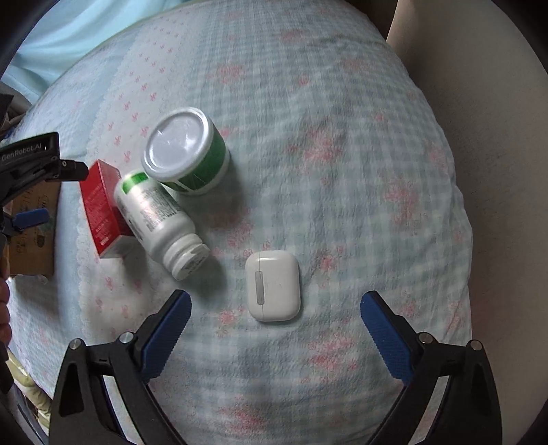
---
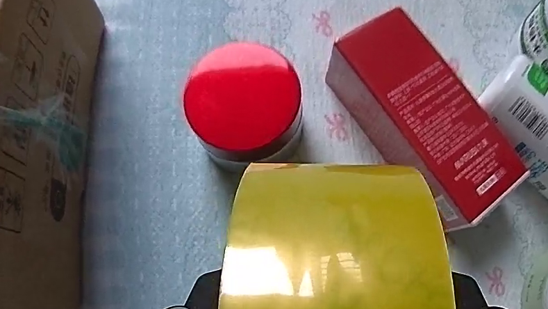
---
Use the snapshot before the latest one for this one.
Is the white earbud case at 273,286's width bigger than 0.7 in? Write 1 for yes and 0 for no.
1
